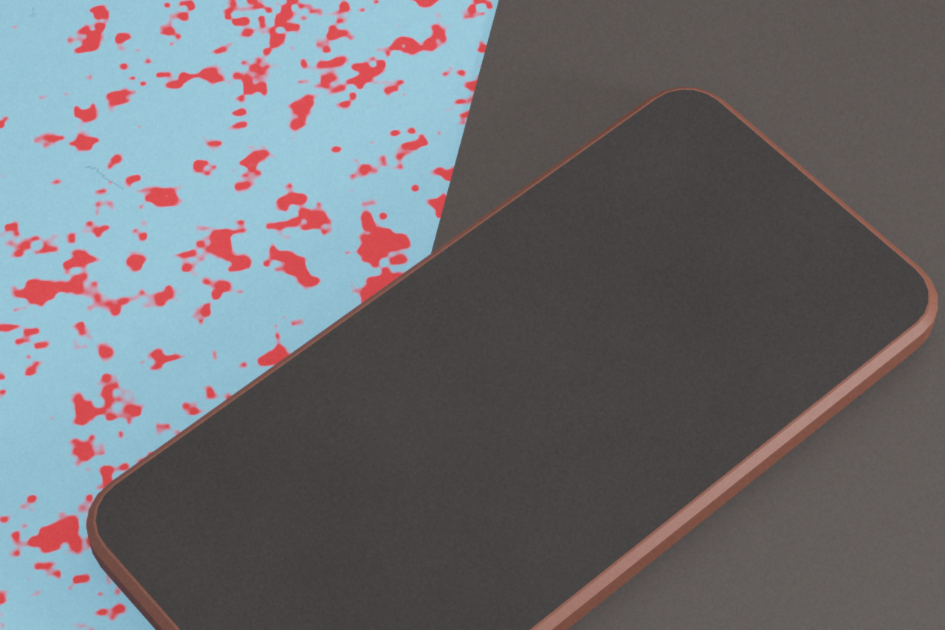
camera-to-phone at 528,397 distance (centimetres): 46.2
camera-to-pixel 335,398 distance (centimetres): 46.3
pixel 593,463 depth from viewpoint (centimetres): 45.4
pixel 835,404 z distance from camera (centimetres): 46.3
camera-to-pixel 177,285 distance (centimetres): 48.8
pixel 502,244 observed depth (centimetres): 48.1
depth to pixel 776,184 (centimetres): 48.8
